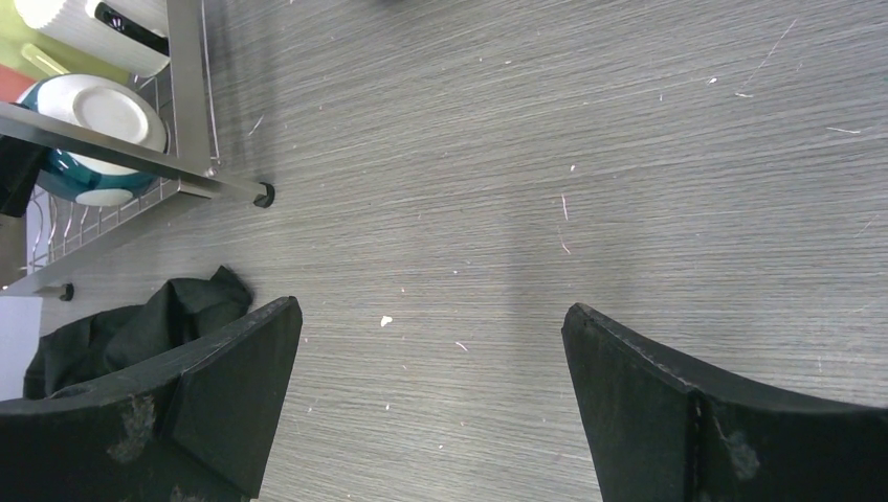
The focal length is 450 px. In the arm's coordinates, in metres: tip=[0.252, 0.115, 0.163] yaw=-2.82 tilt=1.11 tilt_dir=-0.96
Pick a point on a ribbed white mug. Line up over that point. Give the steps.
Ribbed white mug: at (69, 30)
Spot straight below the gripper: (555, 320)
Error right in the image ~ -0.354 m
Error up in the image ~ 0.239 m
Image right, in the arm's axes = (cos(yaw), sin(yaw)) = (cos(-2.82), sin(-2.82)) = (-0.949, -0.316)
Image up, in the arm's axes = (-sin(yaw), cos(yaw)) = (0.316, -0.949)
Move = error right * image right + error up * image up = -0.354 * (-0.949, -0.316) + 0.239 * (0.316, -0.949) = (0.411, -0.115) m
New position = tip + move = (0.252, 0.115) + (0.411, -0.115) = (0.663, 0.000) m
Distance to move = sqrt(0.411**2 + (-0.115)**2) = 0.427 m
Lined up before moving (within 0.02 m)? 0.427 >= 0.02, so no
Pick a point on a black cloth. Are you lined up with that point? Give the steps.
Black cloth: at (118, 337)
Spot straight below the gripper: (555, 320)
Error right in the image ~ -0.386 m
Error up in the image ~ -0.011 m
Image right, in the arm's axes = (cos(yaw), sin(yaw)) = (cos(-2.82), sin(-2.82)) = (-0.949, -0.316)
Image up, in the arm's axes = (-sin(yaw), cos(yaw)) = (0.316, -0.949)
Move = error right * image right + error up * image up = -0.386 * (-0.949, -0.316) + (-0.011) * (0.316, -0.949) = (0.363, 0.132) m
New position = tip + move = (0.252, 0.115) + (0.363, 0.132) = (0.615, 0.247) m
Distance to move = sqrt(0.363**2 + 0.132**2) = 0.386 m
Lined up (within 0.02 m)? 0.386 >= 0.02, so no
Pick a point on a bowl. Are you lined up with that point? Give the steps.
Bowl: at (84, 99)
Spot straight below the gripper: (555, 320)
Error right in the image ~ -0.329 m
Error up in the image ~ 0.175 m
Image right, in the arm's axes = (cos(yaw), sin(yaw)) = (cos(-2.82), sin(-2.82)) = (-0.949, -0.316)
Image up, in the arm's axes = (-sin(yaw), cos(yaw)) = (0.316, -0.949)
Move = error right * image right + error up * image up = -0.329 * (-0.949, -0.316) + 0.175 * (0.316, -0.949) = (0.368, -0.062) m
New position = tip + move = (0.252, 0.115) + (0.368, -0.062) = (0.620, 0.053) m
Distance to move = sqrt(0.368**2 + (-0.062)**2) = 0.373 m
Lined up (within 0.02 m)? 0.373 >= 0.02, so no
